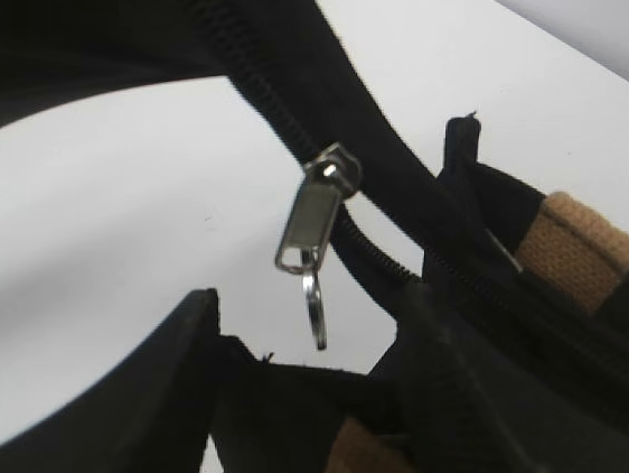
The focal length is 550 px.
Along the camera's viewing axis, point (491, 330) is 5.7 inches out.
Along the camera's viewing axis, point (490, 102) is 15.7 inches out.
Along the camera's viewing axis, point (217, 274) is 14.1 inches out.
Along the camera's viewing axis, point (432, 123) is 15.7 inches out.
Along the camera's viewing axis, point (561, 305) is 5.2 inches out.
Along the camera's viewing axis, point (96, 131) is 17.4 inches out.
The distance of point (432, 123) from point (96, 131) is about 10.4 inches.
